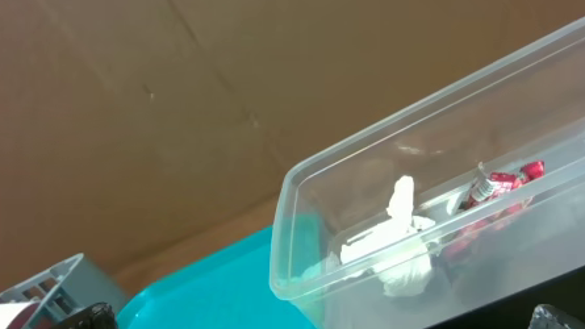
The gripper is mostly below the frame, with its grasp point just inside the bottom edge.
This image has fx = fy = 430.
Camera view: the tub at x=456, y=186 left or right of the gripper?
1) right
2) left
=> 1)
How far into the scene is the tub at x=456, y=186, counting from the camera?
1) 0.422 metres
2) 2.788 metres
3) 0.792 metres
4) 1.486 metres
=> 1)
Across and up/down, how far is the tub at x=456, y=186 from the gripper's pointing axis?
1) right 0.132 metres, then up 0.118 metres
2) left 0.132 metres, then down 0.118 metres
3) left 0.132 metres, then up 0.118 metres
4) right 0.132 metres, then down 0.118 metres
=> 4)
